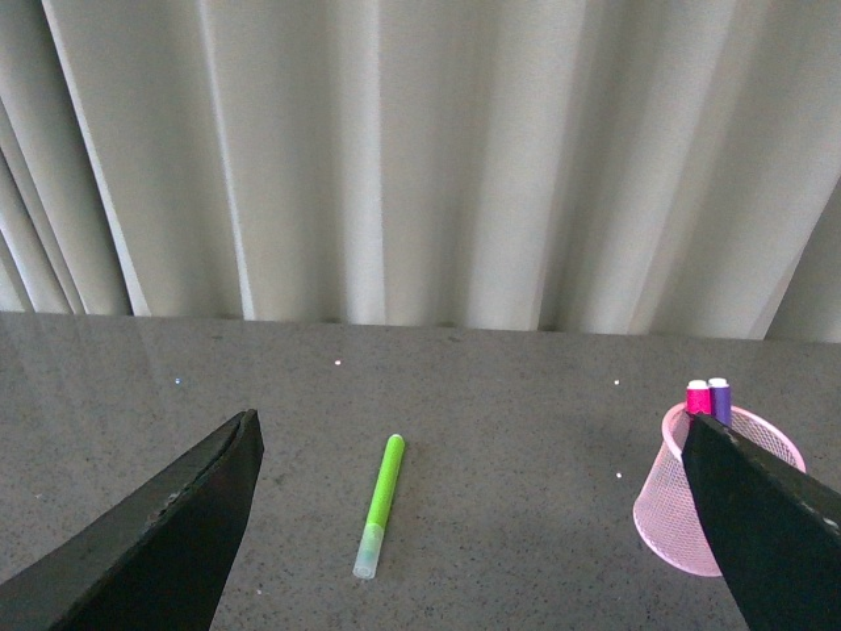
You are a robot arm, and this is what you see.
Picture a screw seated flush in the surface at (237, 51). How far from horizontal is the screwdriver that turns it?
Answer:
4 degrees
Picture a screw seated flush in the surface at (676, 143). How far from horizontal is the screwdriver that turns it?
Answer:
7 degrees
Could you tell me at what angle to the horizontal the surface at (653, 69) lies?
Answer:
84 degrees
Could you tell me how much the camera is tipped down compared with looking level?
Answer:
30 degrees
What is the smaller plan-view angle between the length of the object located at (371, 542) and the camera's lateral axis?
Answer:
81 degrees
